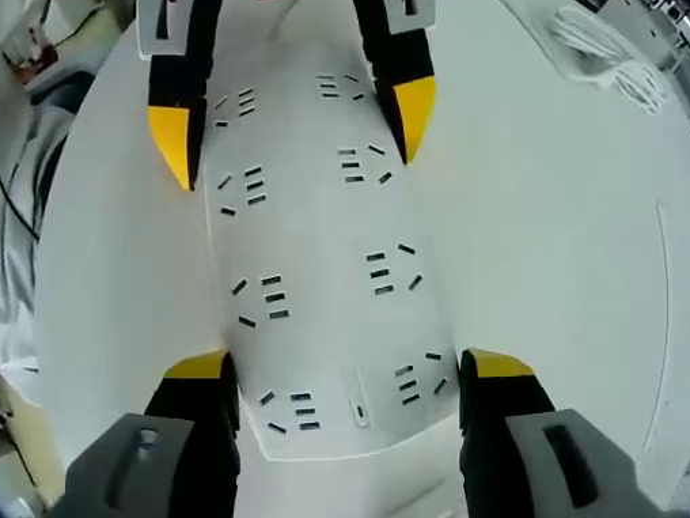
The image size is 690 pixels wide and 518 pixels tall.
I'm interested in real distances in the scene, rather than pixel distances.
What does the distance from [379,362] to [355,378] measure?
11 millimetres

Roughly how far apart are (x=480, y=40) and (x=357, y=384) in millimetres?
259

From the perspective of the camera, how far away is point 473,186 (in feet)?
0.473

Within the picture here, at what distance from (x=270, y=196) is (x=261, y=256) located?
0.025 meters

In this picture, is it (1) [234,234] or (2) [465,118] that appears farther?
(2) [465,118]

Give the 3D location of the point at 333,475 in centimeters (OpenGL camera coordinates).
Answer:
(-0.6, -11.2, -11.8)

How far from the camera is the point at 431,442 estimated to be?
123mm

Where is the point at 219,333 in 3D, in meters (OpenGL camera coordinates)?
(-0.059, -0.037, -0.125)

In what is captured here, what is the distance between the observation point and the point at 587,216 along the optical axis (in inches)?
5.87

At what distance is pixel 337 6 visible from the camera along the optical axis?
6.40 inches

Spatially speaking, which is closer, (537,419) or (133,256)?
(537,419)

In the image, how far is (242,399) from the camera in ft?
0.332

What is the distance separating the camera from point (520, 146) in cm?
15.2

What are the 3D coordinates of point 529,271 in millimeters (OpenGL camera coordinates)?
(104, -9, -140)

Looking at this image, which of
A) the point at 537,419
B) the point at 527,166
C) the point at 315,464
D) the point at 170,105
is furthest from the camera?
the point at 527,166

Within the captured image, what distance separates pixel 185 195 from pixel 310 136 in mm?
75

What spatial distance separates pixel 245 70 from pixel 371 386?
0.167 m

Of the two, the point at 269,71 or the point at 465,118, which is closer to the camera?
the point at 269,71

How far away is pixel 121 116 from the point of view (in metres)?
0.137

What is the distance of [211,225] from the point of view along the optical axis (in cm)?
11.4

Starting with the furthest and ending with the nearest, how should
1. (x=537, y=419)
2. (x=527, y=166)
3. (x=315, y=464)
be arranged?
(x=527, y=166), (x=315, y=464), (x=537, y=419)

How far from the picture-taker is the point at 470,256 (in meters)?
0.138

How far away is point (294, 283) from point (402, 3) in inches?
4.81
